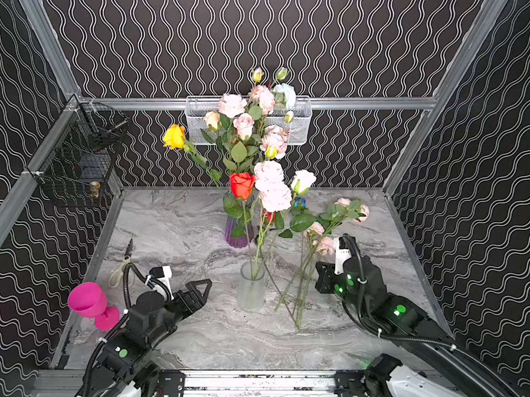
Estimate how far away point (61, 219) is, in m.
0.881
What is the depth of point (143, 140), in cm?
108.7
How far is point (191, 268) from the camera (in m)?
0.986
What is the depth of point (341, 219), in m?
1.048
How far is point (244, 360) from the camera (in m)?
0.806
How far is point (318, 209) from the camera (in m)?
1.148
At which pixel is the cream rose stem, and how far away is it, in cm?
(212, 119), 81.0 cm
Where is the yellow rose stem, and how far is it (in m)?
(173, 135), 0.777 m
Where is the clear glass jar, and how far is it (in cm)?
(251, 282), 81.5 cm
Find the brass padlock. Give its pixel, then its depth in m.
(94, 185), 0.829 m
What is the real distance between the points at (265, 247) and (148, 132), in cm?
61.2
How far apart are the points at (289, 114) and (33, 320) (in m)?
0.896
